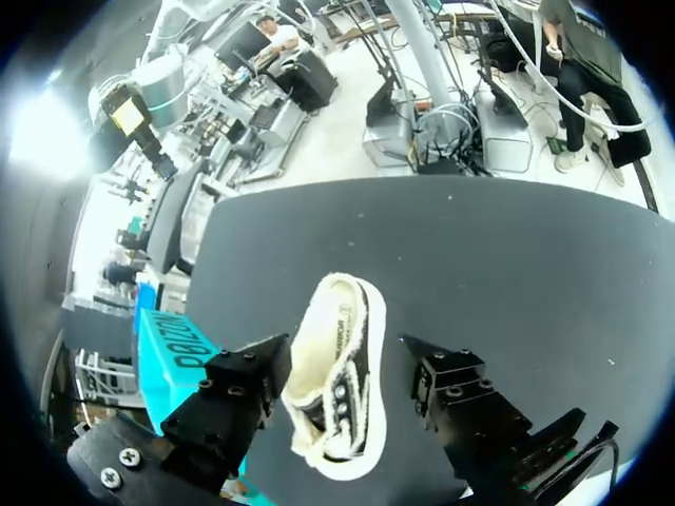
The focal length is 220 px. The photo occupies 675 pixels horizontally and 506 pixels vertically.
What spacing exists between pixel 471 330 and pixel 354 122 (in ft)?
5.671

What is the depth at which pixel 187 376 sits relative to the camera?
0.246 m

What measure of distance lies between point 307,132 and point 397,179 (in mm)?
1859

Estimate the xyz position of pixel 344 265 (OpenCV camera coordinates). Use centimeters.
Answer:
(0.0, 0.7, 30.1)

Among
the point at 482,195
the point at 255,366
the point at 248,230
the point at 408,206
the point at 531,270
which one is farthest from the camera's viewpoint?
the point at 248,230

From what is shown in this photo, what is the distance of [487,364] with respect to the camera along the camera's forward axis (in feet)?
0.581

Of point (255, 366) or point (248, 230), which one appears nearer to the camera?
point (255, 366)

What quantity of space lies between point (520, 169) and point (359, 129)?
3.770ft

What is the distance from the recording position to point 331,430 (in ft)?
0.509

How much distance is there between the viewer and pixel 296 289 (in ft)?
1.091

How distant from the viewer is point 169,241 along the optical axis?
0.925 meters

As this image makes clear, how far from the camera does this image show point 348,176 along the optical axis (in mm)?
1343

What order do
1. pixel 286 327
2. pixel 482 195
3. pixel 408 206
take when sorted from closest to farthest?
1. pixel 482 195
2. pixel 408 206
3. pixel 286 327

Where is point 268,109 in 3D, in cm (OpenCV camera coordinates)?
(-66.9, -132.2, 154.9)

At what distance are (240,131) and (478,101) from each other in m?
2.138

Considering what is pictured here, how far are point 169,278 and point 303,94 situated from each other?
1.912 m

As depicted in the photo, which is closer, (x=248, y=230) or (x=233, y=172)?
(x=248, y=230)

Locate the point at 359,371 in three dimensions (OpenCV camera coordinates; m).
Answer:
(0.013, 0.102, 0.185)

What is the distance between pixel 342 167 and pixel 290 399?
1.435 m

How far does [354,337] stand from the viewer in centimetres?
19.4

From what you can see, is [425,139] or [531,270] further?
[425,139]

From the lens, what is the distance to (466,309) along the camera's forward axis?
0.207 meters

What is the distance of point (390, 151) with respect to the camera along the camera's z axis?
0.955 m
